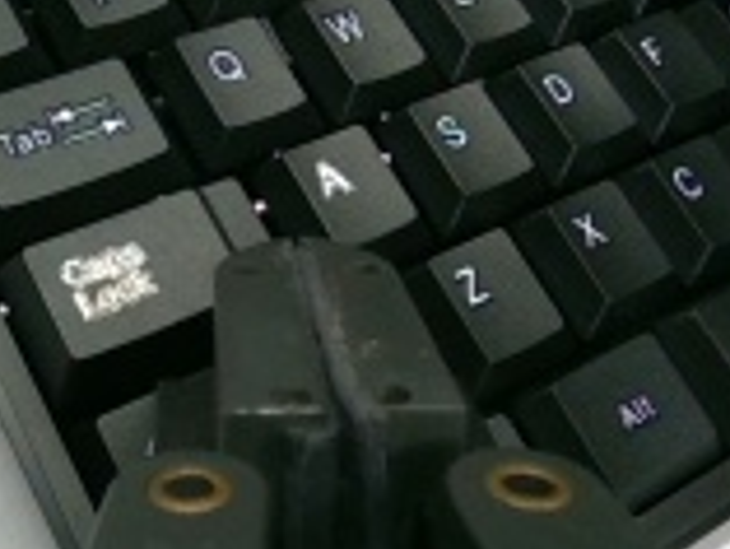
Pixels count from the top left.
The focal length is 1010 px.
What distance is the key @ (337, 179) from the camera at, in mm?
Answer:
About 122 mm.
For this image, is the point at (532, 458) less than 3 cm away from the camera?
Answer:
No.
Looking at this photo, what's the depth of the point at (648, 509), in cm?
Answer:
12.4 cm, roughly.
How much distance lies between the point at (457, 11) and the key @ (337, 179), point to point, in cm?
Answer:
The distance is about 3.4 cm.
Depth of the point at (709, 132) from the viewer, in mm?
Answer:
About 153 mm.
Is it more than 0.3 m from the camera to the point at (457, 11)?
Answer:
No.
